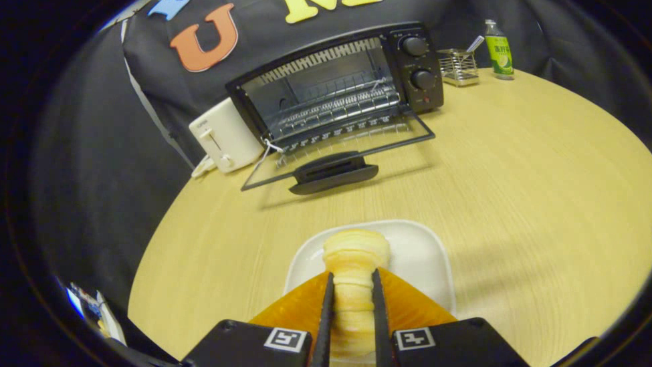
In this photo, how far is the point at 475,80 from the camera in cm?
34.7

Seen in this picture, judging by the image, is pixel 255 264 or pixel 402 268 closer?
pixel 402 268

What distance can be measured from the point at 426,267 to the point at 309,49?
1.092ft

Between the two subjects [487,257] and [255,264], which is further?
[255,264]

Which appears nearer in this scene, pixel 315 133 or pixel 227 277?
pixel 227 277

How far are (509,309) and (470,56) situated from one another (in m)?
0.519

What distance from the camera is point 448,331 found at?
5.4 centimetres

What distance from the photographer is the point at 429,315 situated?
0.074 m

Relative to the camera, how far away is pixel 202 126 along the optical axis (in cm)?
38.1

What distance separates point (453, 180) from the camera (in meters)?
0.203

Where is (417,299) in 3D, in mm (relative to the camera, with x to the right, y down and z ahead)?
(46, 69, 91)

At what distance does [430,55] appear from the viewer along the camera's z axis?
23.3 centimetres

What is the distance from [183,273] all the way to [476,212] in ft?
1.375

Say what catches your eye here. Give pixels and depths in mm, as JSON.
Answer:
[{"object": "pale layered pastry", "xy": [354, 262], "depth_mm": 135}, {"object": "table", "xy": [523, 178], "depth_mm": 161}, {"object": "toaster oven", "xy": [339, 88], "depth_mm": 476}, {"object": "white plate", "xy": [426, 259], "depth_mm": 155}, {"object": "white toaster", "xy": [225, 135], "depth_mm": 393}]

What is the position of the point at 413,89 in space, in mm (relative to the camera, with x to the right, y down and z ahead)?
(123, -160, 275)

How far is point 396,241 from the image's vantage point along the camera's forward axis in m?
0.180

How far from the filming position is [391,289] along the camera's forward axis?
10.6 centimetres

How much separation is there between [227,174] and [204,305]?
1.085 ft
